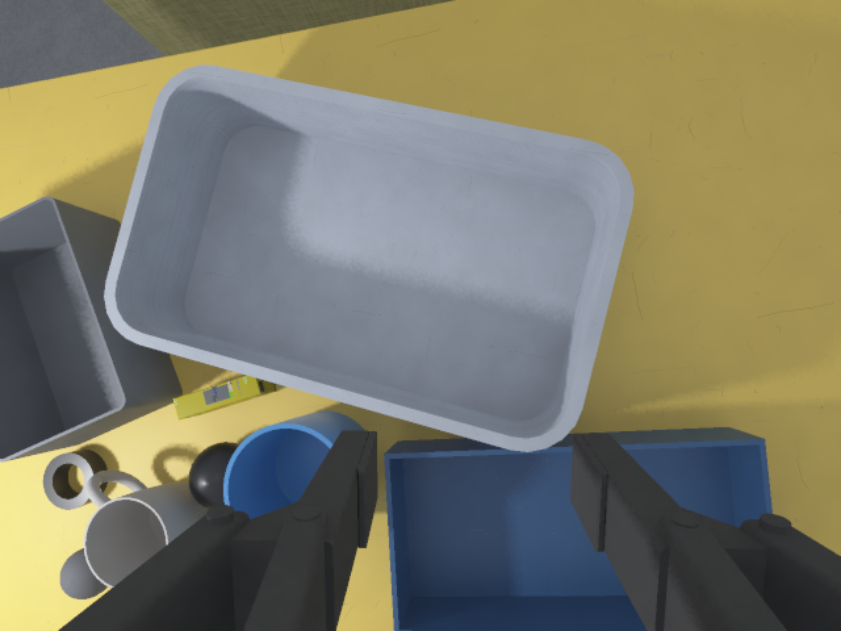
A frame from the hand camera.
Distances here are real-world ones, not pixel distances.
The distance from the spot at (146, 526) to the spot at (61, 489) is 9.0cm.
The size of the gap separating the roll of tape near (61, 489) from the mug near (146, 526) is 2.7cm.
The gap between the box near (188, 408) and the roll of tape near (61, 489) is 10.3cm.
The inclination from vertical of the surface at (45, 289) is 90°.
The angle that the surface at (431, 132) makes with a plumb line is 0°.
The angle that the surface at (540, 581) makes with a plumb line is 90°.
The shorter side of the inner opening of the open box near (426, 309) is 19.8cm.
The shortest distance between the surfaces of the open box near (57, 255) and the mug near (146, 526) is 3.5cm.
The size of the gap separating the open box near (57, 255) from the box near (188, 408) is 1.2cm.
